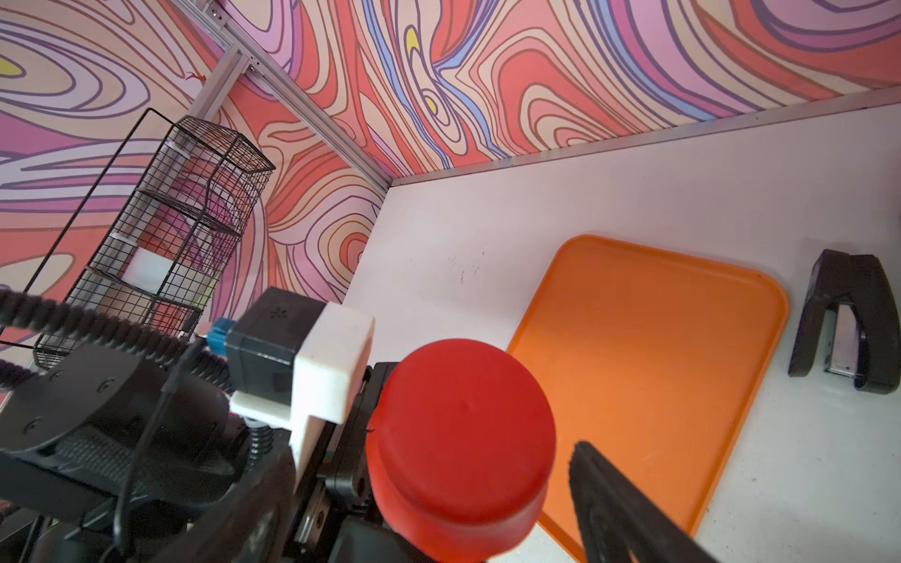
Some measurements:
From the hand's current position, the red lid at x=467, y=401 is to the right.
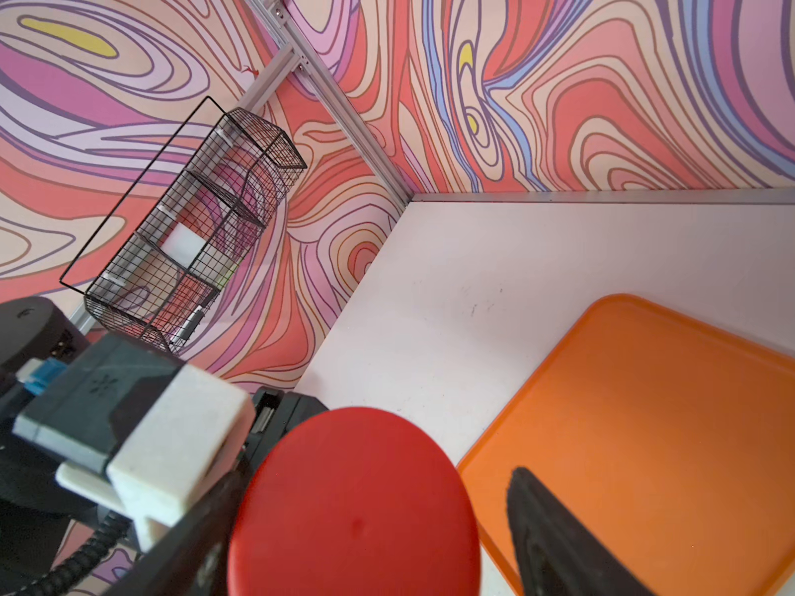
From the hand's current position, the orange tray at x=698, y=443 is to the right.
